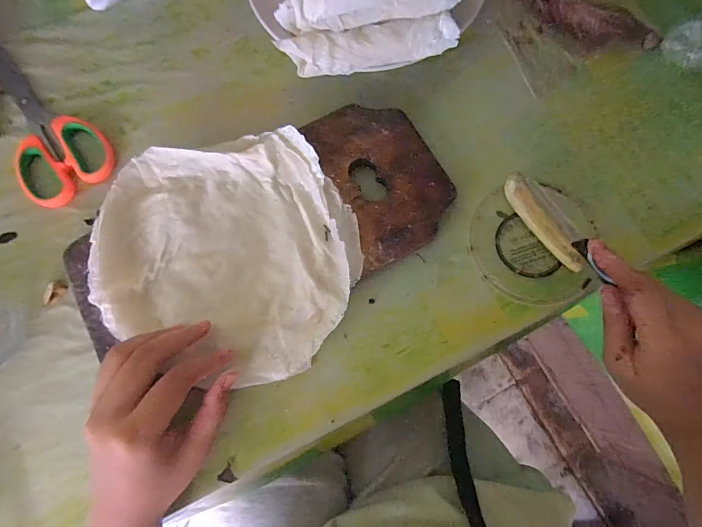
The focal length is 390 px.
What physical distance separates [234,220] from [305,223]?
59 mm

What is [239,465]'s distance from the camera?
287 millimetres

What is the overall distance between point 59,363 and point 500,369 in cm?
95.5

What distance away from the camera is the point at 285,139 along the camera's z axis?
1.044ft

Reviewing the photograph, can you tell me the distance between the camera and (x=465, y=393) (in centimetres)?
102.0

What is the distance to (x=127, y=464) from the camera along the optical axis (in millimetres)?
229

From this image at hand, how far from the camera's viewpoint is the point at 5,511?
280 millimetres

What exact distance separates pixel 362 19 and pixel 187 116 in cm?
17.6

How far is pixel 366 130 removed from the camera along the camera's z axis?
339 millimetres

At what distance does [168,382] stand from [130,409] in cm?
2.5

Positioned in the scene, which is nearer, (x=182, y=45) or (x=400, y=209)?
(x=400, y=209)

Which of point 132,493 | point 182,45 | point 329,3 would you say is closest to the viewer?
point 132,493

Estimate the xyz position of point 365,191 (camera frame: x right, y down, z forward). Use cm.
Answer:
(1.2, -5.9, 32.3)

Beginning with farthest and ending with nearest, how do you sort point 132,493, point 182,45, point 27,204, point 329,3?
point 182,45 → point 27,204 → point 329,3 → point 132,493

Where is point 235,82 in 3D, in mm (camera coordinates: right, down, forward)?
(-108, -170, 370)

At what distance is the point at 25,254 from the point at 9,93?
0.153 metres

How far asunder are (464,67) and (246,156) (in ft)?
0.701

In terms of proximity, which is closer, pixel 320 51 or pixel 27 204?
pixel 320 51

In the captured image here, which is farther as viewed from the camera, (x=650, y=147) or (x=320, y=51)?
(x=650, y=147)

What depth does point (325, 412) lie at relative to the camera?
296mm

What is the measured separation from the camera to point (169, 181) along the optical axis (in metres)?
0.321

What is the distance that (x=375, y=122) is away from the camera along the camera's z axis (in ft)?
1.127

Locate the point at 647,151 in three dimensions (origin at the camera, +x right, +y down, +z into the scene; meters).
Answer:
(0.258, -0.098, 0.343)
